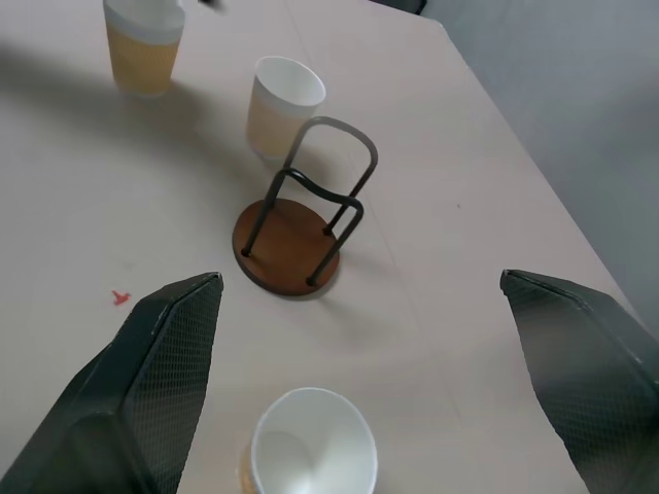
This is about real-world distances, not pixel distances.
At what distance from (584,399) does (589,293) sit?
2.0 cm

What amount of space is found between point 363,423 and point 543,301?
18.5 centimetres

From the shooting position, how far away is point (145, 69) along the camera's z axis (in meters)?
0.387

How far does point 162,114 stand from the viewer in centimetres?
41.5

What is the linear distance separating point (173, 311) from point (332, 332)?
29.1cm

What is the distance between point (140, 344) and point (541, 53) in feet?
3.369

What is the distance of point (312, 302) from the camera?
14.37 inches

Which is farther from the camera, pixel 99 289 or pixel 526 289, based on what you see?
pixel 99 289

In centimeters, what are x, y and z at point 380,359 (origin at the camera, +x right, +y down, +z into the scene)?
(5.0, 10.0, 36.0)

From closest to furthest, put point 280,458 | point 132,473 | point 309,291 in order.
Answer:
1. point 132,473
2. point 280,458
3. point 309,291

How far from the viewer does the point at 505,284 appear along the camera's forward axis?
0.101 metres

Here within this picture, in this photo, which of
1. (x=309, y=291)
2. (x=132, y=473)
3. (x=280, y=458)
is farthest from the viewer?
(x=309, y=291)

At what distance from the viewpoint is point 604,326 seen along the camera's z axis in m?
0.068

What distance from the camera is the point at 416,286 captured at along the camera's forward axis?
42.6 centimetres

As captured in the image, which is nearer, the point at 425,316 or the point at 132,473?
the point at 132,473

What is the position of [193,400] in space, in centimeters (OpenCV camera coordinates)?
(-2.6, 3.0, 8.0)

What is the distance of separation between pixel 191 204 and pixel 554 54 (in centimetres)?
84.6

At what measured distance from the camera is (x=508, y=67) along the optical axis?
0.911 metres

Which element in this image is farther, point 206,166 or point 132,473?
point 206,166

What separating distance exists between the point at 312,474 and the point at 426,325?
0.599 feet

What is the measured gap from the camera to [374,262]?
0.420m

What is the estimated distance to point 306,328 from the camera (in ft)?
1.142

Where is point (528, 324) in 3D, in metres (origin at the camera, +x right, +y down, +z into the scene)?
(0.045, 0.017, 0.090)
